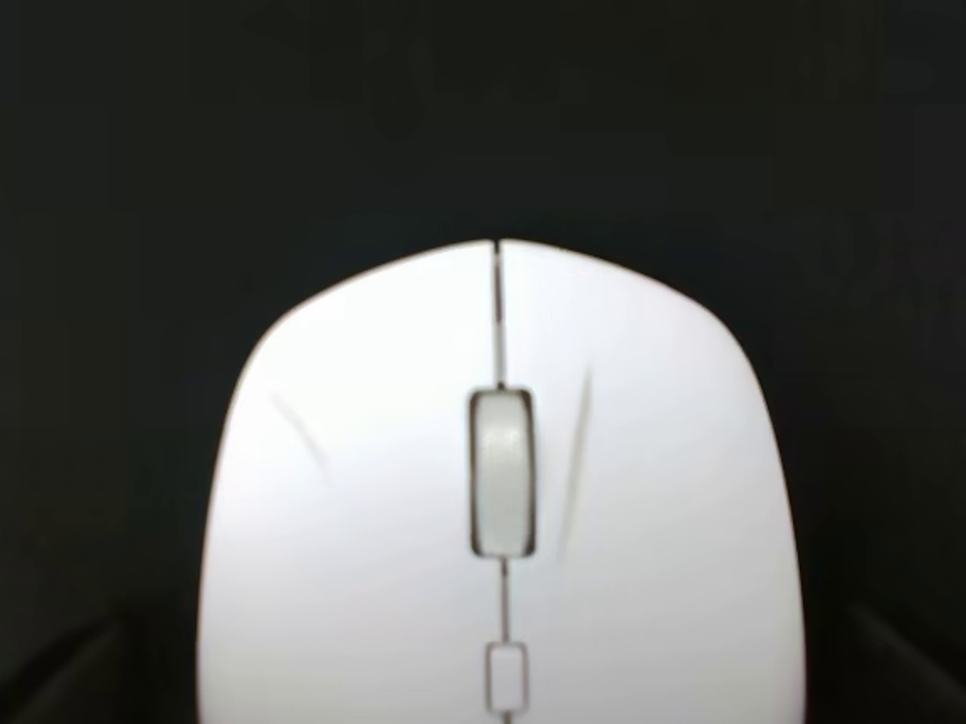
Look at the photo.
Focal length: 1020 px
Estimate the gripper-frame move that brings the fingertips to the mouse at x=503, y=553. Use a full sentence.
Getting the fingertips onto the mouse at x=503, y=553 requires moving 0.2 centimeters right, 2.1 centimeters up and 1.3 centimeters back.

